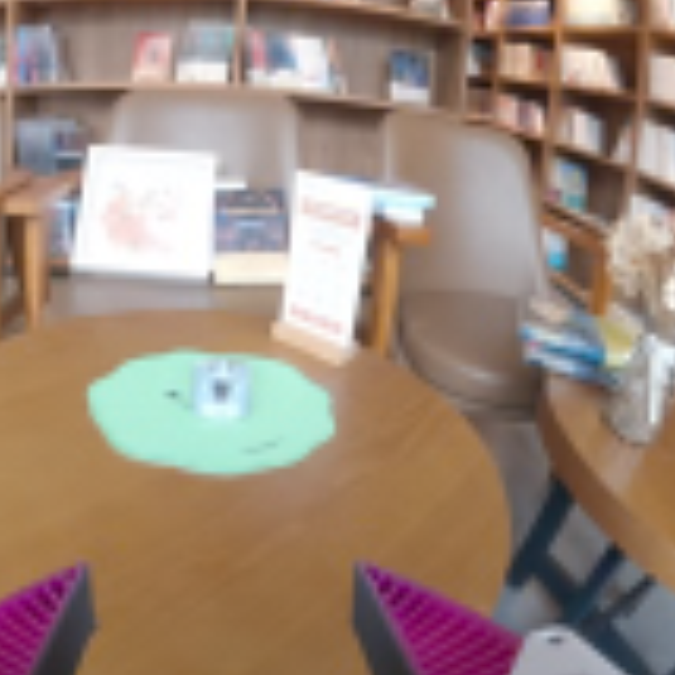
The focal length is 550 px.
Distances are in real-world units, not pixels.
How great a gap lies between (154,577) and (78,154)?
79.57 inches

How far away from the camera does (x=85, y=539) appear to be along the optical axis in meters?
0.37

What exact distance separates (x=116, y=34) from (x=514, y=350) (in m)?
2.00

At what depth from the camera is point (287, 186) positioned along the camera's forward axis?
1.25 meters

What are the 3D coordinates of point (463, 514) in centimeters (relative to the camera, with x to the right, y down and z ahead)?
(11.8, 15.5, 47.2)

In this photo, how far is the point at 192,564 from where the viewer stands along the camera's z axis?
37.0 cm

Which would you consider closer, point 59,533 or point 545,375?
point 59,533

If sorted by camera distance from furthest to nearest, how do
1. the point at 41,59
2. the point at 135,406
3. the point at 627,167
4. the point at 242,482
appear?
1. the point at 627,167
2. the point at 41,59
3. the point at 135,406
4. the point at 242,482

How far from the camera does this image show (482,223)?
1.36m

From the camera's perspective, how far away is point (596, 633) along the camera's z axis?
88.0 centimetres

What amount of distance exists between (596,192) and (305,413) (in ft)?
10.03

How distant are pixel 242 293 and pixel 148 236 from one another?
25.1cm

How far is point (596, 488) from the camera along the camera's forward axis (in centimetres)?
55.8

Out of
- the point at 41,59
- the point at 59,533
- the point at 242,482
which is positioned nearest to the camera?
the point at 59,533

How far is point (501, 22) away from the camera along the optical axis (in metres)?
3.44

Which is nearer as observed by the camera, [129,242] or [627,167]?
[129,242]

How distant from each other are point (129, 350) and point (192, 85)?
1.64m

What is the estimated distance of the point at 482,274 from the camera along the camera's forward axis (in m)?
1.37

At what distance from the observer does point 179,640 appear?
0.31m

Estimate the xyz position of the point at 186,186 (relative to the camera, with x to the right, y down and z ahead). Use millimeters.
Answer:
(-325, -341, 1163)

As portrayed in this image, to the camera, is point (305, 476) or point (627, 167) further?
point (627, 167)

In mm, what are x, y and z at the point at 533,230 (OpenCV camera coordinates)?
(528, -283, 1388)

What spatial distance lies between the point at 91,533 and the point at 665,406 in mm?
660
